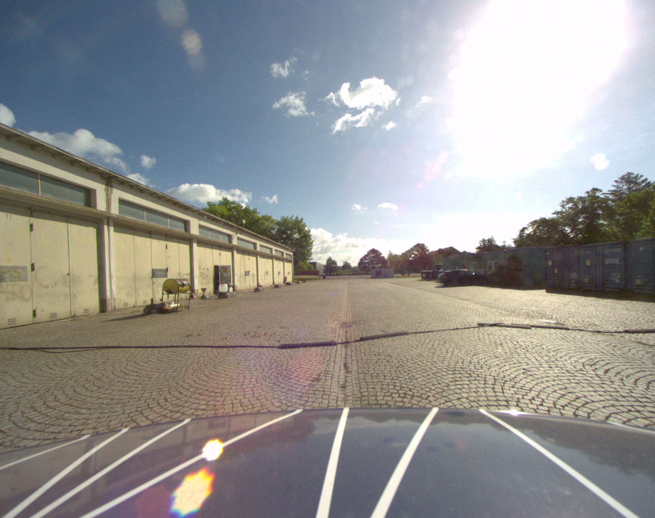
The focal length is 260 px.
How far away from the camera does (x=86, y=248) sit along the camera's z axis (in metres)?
10.7

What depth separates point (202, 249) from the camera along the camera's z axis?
60.5ft

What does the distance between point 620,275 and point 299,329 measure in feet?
51.8

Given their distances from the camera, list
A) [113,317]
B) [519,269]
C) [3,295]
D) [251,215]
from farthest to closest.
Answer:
1. [251,215]
2. [519,269]
3. [113,317]
4. [3,295]

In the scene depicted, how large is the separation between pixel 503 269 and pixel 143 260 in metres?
24.1

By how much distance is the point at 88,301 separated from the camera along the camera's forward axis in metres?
10.5

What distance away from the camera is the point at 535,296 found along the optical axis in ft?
44.1

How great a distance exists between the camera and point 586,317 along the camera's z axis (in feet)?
25.8

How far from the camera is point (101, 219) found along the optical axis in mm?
11182

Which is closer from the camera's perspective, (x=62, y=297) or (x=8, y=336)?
(x=8, y=336)

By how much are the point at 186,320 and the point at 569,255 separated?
20.4 m

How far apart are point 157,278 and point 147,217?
300cm

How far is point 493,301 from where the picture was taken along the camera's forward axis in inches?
495

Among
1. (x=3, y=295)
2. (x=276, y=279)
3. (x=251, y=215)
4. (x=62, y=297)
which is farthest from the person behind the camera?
(x=251, y=215)

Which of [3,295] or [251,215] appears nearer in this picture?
[3,295]

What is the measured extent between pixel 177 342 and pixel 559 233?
5292 cm

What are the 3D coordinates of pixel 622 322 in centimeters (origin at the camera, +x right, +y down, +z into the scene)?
(856, 182, 690)

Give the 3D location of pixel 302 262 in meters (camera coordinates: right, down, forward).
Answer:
(-4.47, 0.85, 50.04)

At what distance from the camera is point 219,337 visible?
7157mm

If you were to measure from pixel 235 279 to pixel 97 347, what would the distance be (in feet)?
55.4

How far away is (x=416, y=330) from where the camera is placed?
7.14m

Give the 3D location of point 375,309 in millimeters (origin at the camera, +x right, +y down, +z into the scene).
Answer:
(2193, 2276, 11626)

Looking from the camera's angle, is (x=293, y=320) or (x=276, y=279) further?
(x=276, y=279)
